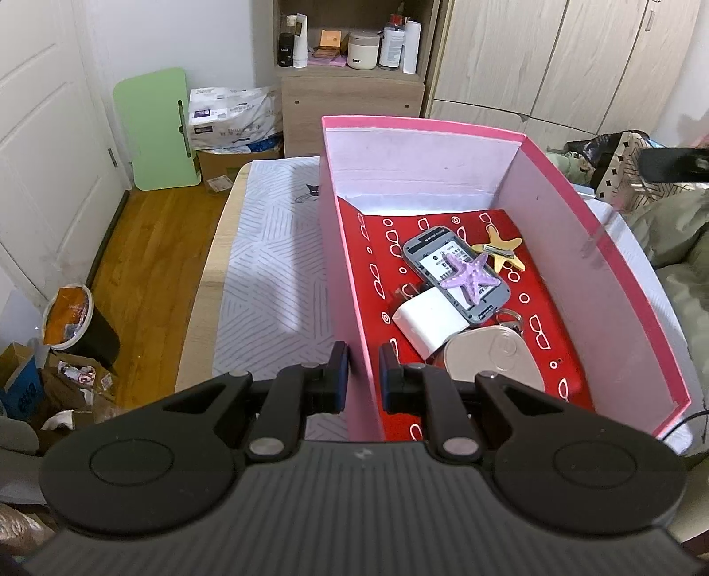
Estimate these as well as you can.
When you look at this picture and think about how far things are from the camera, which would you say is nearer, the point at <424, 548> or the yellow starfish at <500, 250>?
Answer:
The point at <424, 548>, by the look of it.
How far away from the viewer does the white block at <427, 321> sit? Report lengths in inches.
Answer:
The camera is 9.5 in from the white block at <427, 321>.
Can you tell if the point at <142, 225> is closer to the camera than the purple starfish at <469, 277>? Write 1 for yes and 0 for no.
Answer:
0
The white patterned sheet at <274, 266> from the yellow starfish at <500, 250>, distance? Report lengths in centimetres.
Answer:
It comes to 21.4 cm.
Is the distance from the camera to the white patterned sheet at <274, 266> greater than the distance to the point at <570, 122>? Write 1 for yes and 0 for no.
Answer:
0
